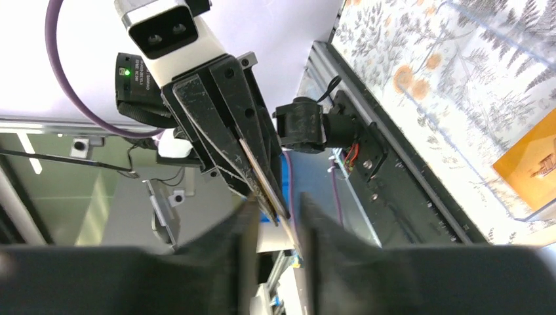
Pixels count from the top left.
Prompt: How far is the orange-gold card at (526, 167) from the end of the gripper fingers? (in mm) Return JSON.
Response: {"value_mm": 210}

